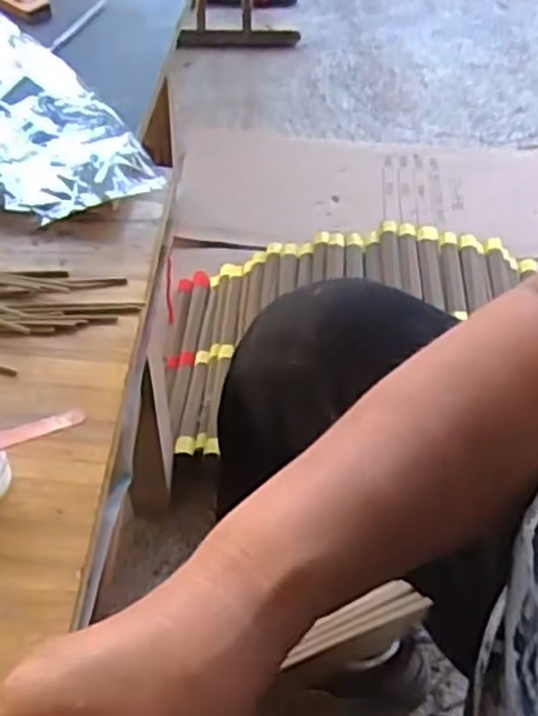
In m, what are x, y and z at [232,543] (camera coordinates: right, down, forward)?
(-0.012, 0.062, 0.248)

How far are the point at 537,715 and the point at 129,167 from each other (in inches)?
18.14

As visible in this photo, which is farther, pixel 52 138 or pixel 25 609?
pixel 52 138

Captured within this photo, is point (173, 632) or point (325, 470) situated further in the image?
point (325, 470)

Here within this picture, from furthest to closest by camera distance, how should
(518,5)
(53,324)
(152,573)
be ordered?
1. (518,5)
2. (152,573)
3. (53,324)

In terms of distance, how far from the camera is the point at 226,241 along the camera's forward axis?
1.165 metres

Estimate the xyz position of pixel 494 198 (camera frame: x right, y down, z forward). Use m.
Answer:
(0.357, -0.252, 1.256)

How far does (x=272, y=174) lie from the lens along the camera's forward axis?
1248 millimetres

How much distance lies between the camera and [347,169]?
1.275m

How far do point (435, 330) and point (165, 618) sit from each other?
27.2cm

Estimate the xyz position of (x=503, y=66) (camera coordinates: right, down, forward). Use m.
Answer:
(0.441, -0.549, 1.511)

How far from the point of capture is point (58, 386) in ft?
1.491

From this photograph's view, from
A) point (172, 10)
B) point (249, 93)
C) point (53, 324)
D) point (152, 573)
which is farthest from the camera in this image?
point (249, 93)

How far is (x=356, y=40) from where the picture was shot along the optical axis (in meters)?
1.580

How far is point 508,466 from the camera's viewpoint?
0.285m

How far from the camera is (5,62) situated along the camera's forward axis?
63.0 centimetres

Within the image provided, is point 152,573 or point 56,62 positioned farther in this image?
point 152,573

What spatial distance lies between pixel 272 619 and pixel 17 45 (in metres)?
0.586

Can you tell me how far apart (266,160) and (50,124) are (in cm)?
71.7

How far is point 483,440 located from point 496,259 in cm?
74.2

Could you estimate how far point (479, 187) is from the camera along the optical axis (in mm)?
1266

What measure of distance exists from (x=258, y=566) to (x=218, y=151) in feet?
3.625

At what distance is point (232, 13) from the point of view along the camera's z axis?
1670 millimetres
